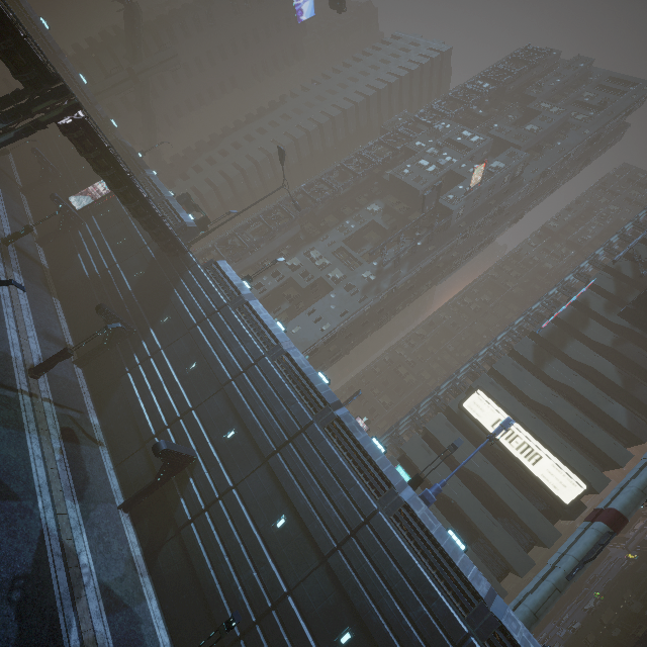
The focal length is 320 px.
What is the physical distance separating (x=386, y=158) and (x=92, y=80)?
5858 centimetres

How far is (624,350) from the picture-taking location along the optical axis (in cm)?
3034

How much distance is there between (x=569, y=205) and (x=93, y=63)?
10086cm

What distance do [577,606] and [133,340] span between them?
53333mm

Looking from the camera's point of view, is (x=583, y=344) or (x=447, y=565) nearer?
(x=447, y=565)

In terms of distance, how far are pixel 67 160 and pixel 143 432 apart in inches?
1660

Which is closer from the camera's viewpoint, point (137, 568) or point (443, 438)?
point (137, 568)

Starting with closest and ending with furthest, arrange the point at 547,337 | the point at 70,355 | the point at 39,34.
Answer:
the point at 70,355 → the point at 547,337 → the point at 39,34

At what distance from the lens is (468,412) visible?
2938cm

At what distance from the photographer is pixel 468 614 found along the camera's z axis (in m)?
15.0

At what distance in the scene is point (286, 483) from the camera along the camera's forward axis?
18.6 metres

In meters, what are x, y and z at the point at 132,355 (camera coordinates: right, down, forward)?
(-14.71, 2.46, 24.97)

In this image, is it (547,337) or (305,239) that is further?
(305,239)

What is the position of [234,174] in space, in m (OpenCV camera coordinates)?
(-16.39, -27.32, 59.28)

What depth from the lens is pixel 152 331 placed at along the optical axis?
2594 cm

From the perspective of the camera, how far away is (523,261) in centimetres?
6906

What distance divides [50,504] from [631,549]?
55931mm

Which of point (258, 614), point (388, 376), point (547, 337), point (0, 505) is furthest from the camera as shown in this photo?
point (388, 376)

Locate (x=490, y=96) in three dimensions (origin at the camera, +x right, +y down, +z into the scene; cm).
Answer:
(3032, -4113, 5862)

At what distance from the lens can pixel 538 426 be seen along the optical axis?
28375 mm

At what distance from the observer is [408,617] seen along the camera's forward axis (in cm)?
1509

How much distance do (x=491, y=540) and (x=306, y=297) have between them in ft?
107

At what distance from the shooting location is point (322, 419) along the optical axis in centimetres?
2056
